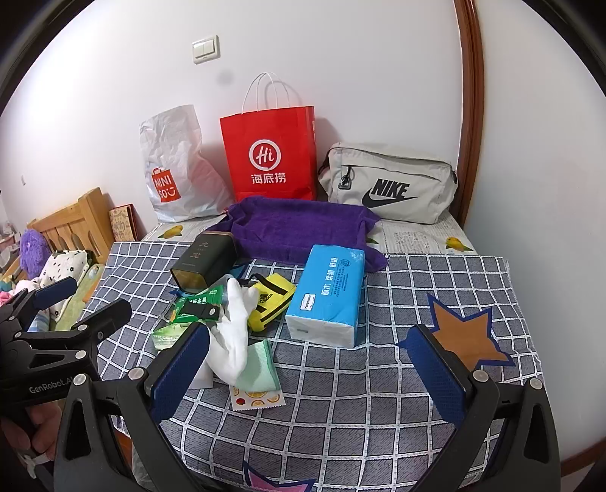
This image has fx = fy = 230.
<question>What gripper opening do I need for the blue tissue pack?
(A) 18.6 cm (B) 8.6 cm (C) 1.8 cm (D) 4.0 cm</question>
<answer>(B)</answer>
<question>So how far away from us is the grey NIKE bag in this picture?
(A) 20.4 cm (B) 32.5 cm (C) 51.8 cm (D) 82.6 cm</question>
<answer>(C)</answer>
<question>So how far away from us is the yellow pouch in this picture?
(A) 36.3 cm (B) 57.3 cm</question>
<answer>(A)</answer>
